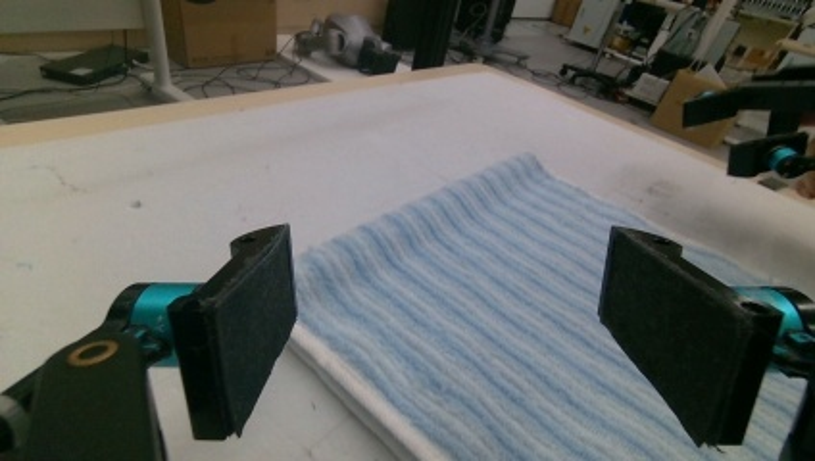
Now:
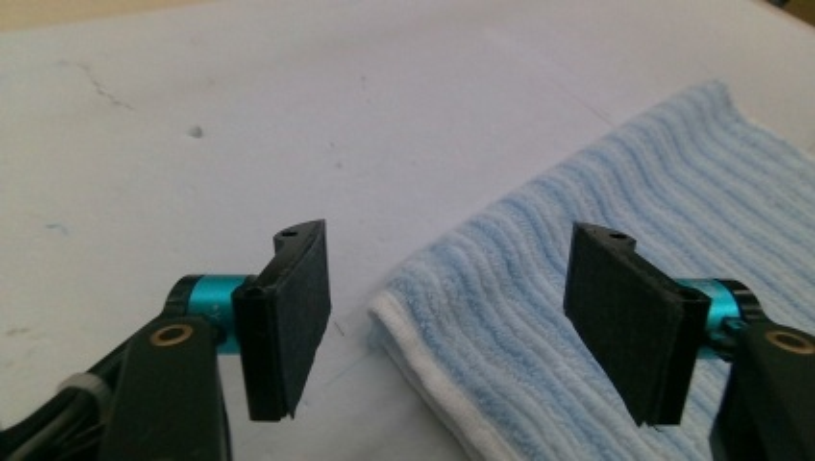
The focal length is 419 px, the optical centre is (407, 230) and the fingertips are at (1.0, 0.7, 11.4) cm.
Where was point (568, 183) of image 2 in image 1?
[404, 214]
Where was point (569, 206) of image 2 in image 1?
[404, 228]
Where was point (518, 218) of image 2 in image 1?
[364, 235]
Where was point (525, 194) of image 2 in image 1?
[371, 221]
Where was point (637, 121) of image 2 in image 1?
[465, 179]
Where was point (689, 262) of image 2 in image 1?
[502, 263]
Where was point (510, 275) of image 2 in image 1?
[356, 269]
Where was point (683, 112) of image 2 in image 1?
[500, 172]
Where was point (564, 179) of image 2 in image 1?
[401, 212]
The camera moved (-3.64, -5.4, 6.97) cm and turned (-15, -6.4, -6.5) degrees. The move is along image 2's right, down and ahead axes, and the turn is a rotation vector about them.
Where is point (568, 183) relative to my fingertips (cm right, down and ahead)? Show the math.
Same point in image 1: (404, 214)
Lens distortion: small
Without the rotation = (404, 214) rotated by (15, 6.4, 6.5) degrees = (460, 103)
Shift in x = 460 - 568 = -108 px
Pixels from centre = 460 - 407 = 53 px
Depth = (focal length * move right - pixels from centre * move ahead) / shift = (419 * (-3.64) - 53 * 6.97) / (-108) = (-1525.16 - 369.41) / (-108) = -1894.57 / (-108) = 17.5 cm
Right of the camera = (x - centre x) * depth / focal length = (568 - 407) * 17.5 / 419 = 6.7 cm
Down from the camera = (y - centre y) * depth / focal length = (183 - 230) * 17.5 / 419 = -2.0 cm
Offset = (right, down, depth) - fingertips = (6.7, -2.0, 17.5) - (1.0, 0.7, 11.4) = (5.7, -2.7, 6.1) cm
Between the fingers? no
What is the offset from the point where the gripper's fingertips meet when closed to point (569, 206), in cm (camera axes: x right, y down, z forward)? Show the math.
Same point in image 1: (404, 228)
Lens distortion: small
Without the rotation = (404, 228) rotated by (15, 6.4, 6.5) degrees = (459, 118)
Shift in x = 459 - 569 = -110 px
Pixels from centre = 459 - 407 = 52 px
Depth = (focal length * move right - pixels from centre * move ahead) / shift = (419 * (-3.64) - 52 * 6.97) / (-110) = (-1525.16 - 362.44) / (-110) = -1887.6 / (-110) = 17.2 cm
Right of the camera = (x - centre x) * depth / focal length = (569 - 407) * 17.2 / 419 = 6.7 cm
Down from the camera = (y - centre y) * depth / focal length = (206 - 230) * 17.2 / 419 = -1.0 cm
Offset = (right, down, depth) - fingertips = (6.7, -1.0, 17.2) - (1.0, 0.7, 11.4) = (5.7, -1.7, 5.8) cm
Between the fingers? no
